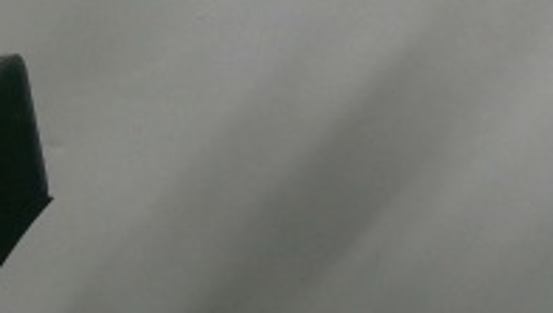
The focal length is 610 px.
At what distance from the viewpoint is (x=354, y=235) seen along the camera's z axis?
0.151 meters

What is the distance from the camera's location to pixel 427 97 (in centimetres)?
14.4

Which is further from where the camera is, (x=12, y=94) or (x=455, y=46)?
(x=455, y=46)

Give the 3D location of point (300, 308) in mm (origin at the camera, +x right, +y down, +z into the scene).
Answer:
(6, 38, 155)

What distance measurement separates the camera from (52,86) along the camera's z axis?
0.145m

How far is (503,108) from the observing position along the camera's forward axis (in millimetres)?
144

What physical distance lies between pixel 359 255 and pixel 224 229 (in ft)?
0.111

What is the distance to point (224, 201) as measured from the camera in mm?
150

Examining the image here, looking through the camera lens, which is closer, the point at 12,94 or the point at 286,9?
the point at 12,94

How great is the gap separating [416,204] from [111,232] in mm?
74

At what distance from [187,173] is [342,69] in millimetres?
45

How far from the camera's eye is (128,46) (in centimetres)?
14.3

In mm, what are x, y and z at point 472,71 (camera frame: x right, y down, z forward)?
(47, -20, 142)

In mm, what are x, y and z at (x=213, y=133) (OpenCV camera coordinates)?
(-15, -6, 147)

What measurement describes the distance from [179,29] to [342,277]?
2.83 inches

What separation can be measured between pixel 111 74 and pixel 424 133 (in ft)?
0.248

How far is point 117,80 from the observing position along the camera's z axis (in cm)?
14.5

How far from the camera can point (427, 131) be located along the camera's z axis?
14.5cm

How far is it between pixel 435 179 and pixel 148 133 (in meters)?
0.070

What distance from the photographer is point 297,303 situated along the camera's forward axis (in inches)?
6.07
